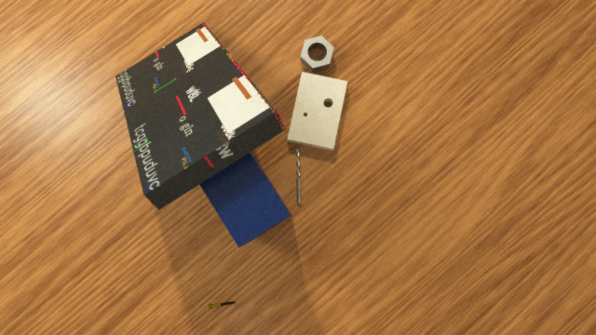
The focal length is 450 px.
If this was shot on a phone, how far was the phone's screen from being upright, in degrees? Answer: 84
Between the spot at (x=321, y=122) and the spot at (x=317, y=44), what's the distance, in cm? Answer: 8.6
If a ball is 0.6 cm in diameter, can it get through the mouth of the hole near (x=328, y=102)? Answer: Yes
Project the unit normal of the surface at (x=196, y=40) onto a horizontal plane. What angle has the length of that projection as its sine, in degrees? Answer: 43
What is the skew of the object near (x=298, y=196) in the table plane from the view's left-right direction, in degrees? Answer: 89
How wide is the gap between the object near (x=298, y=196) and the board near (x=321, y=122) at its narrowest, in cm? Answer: 0.6
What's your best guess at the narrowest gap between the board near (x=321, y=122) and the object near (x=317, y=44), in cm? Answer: 0.5
